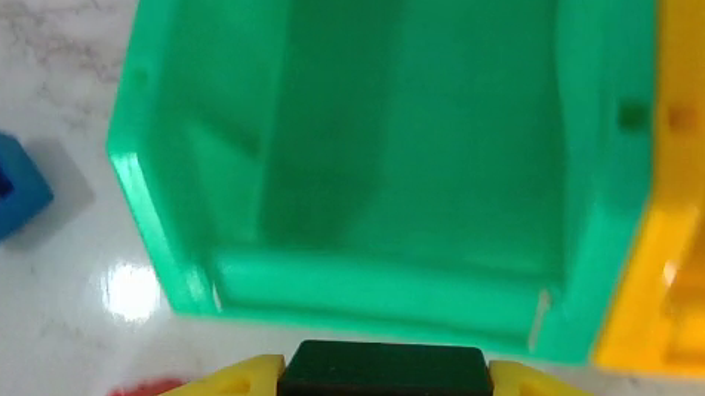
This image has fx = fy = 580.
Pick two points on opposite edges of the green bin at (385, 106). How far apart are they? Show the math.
Actual size ~ 11.9 cm
Edge pixels: (124, 67), (653, 86)
Apparent size = sqrt((653 - 124)**2 + (86 - 67)**2) = 529 px
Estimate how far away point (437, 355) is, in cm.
9.1
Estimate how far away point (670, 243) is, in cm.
12.3
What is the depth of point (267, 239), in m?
0.202
